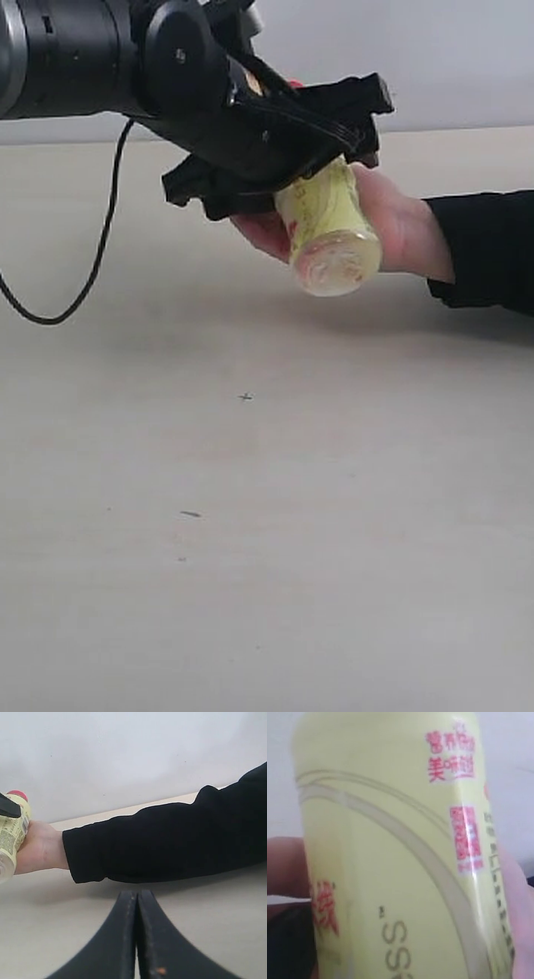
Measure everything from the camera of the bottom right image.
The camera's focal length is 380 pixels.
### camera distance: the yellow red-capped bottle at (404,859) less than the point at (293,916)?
Yes

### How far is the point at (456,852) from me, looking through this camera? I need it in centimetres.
8.9 centimetres

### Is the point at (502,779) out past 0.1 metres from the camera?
Yes

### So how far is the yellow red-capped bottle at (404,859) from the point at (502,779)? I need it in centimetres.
25.8 centimetres

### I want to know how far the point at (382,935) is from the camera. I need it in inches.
3.4 inches

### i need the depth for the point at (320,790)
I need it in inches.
3.7 inches

